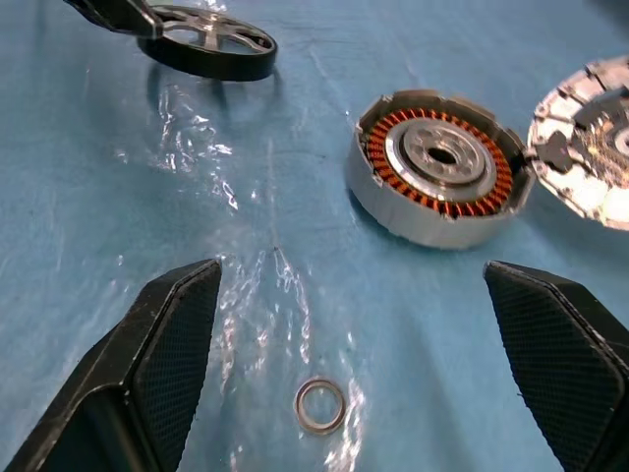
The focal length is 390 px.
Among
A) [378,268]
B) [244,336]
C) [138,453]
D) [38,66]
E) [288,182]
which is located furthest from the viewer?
[38,66]

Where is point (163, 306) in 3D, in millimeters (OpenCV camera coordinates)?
(-27, 13, 72)

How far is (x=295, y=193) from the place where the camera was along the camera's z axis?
0.208 meters

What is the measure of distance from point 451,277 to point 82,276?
0.558ft

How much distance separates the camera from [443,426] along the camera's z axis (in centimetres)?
15.1

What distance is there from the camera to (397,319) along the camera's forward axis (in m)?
0.174

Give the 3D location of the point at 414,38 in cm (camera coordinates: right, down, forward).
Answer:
(8.8, -16.7, 32.2)

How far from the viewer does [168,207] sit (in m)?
0.193

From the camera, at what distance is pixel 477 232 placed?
18.3 cm

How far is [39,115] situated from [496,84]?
12.35 inches

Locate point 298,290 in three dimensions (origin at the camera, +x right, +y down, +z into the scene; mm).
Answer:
(-5, 24, 176)

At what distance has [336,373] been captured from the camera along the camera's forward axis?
0.158 m

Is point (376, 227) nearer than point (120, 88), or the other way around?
point (376, 227)

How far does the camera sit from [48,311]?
0.157 m

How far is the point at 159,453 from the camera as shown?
6.4 cm

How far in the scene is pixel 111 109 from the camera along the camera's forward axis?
8.91 inches

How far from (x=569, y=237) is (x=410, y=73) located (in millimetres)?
161

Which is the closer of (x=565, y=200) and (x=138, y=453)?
(x=138, y=453)

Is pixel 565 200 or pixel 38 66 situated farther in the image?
pixel 38 66

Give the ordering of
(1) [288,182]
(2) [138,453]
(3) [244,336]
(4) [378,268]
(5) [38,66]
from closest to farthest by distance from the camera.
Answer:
(2) [138,453]
(3) [244,336]
(4) [378,268]
(1) [288,182]
(5) [38,66]

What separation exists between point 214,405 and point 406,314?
3.54 inches

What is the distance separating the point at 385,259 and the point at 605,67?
0.155 metres

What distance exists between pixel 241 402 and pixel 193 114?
16.8cm
